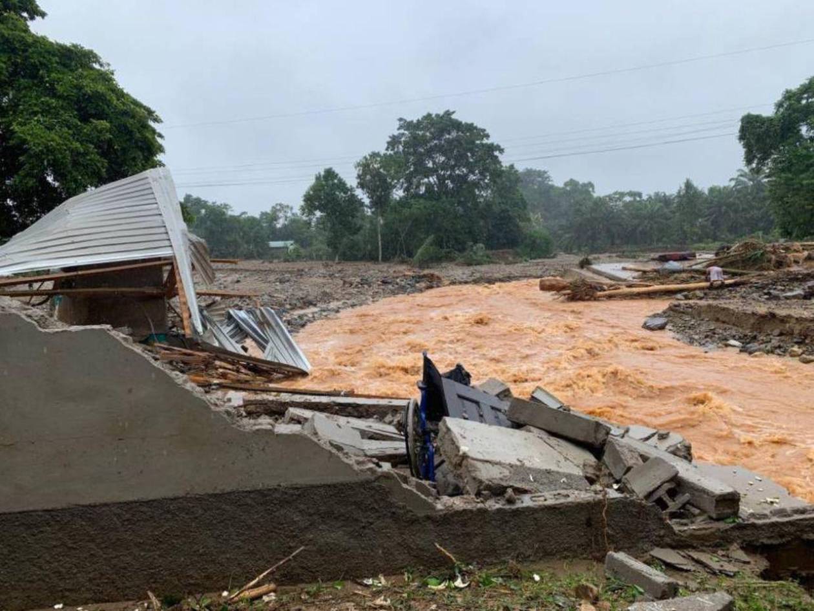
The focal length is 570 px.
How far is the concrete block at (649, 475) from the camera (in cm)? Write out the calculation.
Edge pixels: (627, 490), (669, 462)
True size ≈ 35.9 cm
Apparent size = √((669 − 627)² + (490 − 462)²) = 50 px
Distance from the camera = focal length × true size / apparent size = 570 × 35.9 / 50 = 409.3 cm
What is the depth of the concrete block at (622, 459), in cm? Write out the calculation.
Edge pixels: (606, 440), (630, 470)
True size ≈ 29.3 cm
Apparent size = √((630 − 606)² + (470 − 440)²) = 38 px
Distance from the camera = focal length × true size / apparent size = 570 × 29.3 / 38 = 439.5 cm
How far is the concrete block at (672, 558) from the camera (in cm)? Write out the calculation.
Edge pixels: (654, 548), (693, 570)
True size ≈ 28.6 cm
Apparent size = √((693 − 654)² + (570 − 548)²) = 45 px
Distance from the camera = focal length × true size / apparent size = 570 × 28.6 / 45 = 362.3 cm
